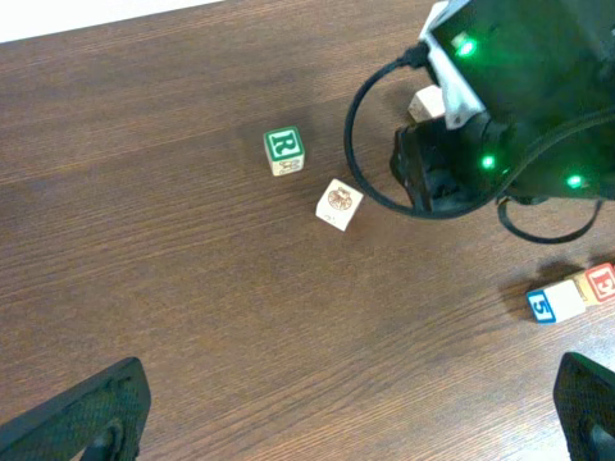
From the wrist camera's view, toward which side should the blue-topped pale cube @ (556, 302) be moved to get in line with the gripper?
left
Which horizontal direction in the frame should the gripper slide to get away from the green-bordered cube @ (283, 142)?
right
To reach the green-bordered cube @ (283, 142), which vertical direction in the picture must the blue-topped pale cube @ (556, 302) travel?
up
